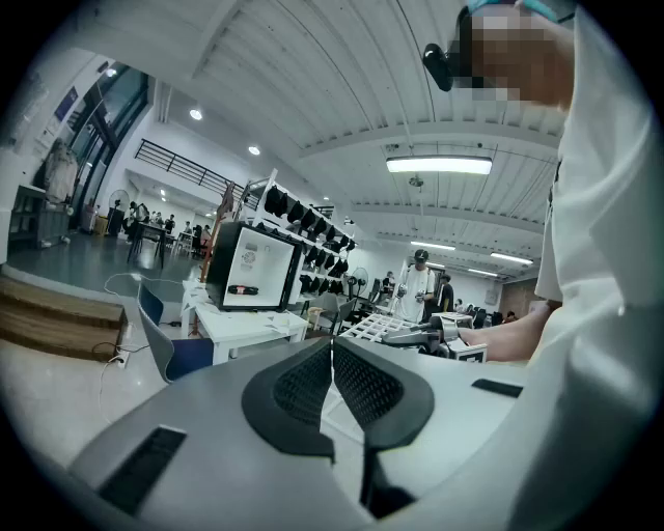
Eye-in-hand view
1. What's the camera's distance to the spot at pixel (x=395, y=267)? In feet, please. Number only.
15.8
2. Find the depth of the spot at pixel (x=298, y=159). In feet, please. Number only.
7.1
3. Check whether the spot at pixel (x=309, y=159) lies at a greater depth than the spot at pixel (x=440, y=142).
Yes.
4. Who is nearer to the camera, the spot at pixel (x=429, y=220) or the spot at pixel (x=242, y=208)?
spot at pixel (x=242, y=208)
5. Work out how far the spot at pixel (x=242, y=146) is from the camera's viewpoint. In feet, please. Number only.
9.7
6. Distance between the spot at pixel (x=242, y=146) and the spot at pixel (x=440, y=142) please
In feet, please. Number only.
13.3
